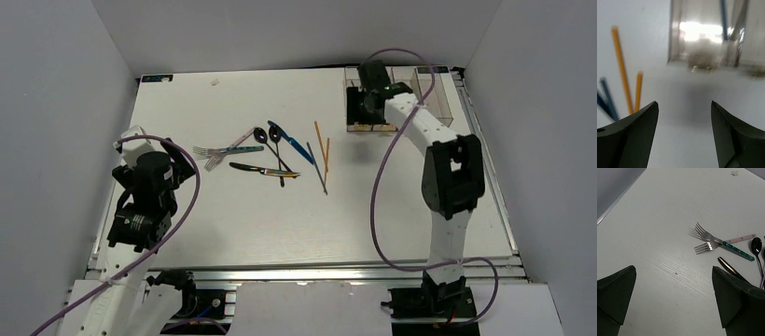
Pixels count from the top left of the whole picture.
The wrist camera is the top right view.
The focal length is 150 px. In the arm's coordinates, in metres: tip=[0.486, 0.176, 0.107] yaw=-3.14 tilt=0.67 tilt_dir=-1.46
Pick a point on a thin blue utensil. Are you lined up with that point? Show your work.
Thin blue utensil: at (723, 14)
Spot straight below the gripper: (691, 87)
Gap right in the image ≈ 0.045 m
Gap up in the image ≈ 0.108 m
Image right, in the arm's axes = (cos(yaw), sin(yaw)) = (cos(-3.14), sin(-3.14)) = (-1.000, -0.002)
Image up, in the arm's axes = (-sin(yaw), cos(yaw)) = (0.002, -1.000)
Move = gap right × image right + gap up × image up = 0.045 × (-1.000, -0.002) + 0.108 × (0.002, -1.000) = (-0.045, -0.108) m
Goal = tip + move = (0.486, 0.176) + (-0.045, -0.108) = (0.441, 0.068) m
Length of the move = √((-0.045)² + (-0.108)²) = 0.117 m
Lined up (within 0.02 m)? 0.117 ≥ 0.02, so no
